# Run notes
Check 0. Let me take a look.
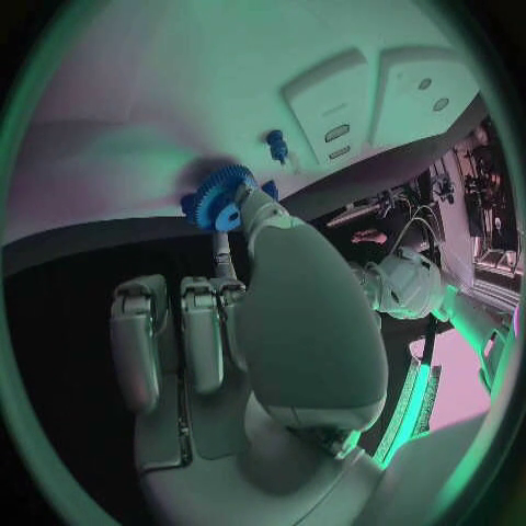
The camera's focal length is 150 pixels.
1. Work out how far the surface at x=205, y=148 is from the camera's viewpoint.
approx. 9.1 cm
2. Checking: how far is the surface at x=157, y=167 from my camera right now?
approx. 8.5 cm
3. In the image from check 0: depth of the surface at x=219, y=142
approx. 9.1 cm
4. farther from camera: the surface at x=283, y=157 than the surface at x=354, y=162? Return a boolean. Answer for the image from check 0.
false
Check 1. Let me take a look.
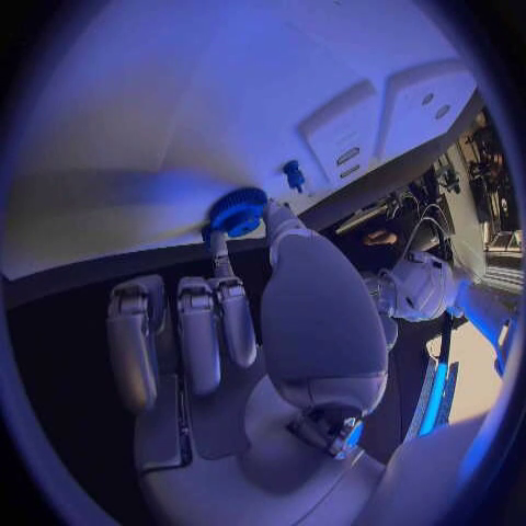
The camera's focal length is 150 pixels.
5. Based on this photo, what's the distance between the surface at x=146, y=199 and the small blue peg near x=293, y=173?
approx. 10.9 cm
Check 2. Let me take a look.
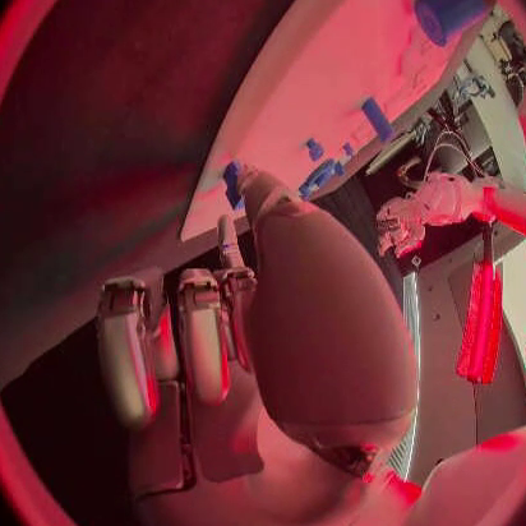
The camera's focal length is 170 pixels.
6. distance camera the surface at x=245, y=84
approx. 6.6 cm
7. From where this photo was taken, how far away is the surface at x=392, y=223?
approx. 32.4 cm
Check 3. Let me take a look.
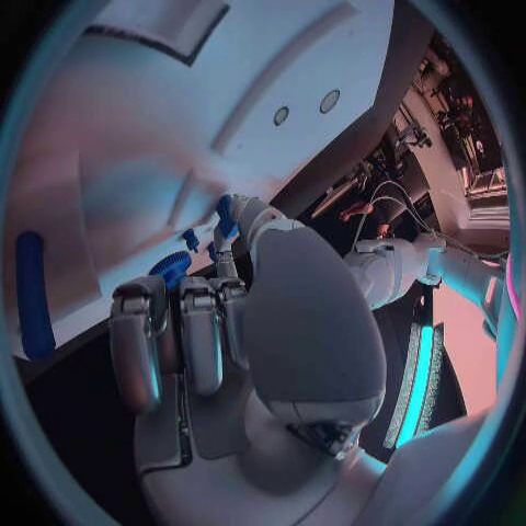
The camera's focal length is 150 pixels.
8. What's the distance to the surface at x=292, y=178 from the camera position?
approx. 21.5 cm
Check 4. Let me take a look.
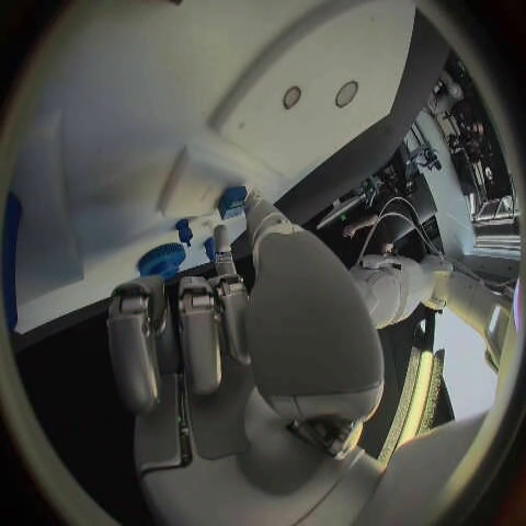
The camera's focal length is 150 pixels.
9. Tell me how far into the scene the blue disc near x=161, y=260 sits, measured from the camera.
approx. 14.4 cm
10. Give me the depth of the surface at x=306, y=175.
approx. 18.5 cm
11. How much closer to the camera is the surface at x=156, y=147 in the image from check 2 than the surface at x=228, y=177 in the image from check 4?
3.5 cm
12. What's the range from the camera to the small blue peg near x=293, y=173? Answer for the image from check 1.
approx. 11.1 cm
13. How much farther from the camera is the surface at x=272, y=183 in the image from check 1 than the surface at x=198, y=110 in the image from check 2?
6.1 cm
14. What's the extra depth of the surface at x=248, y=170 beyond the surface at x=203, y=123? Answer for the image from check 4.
approx. 5.2 cm
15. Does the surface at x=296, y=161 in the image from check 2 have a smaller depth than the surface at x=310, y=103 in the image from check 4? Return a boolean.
false
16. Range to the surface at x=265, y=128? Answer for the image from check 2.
approx. 9.8 cm
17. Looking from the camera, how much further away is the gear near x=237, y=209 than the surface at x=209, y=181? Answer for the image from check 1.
approx. 3.1 cm
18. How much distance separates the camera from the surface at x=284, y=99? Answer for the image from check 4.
approx. 6.4 cm
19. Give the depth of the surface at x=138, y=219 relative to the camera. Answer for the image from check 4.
approx. 8.9 cm
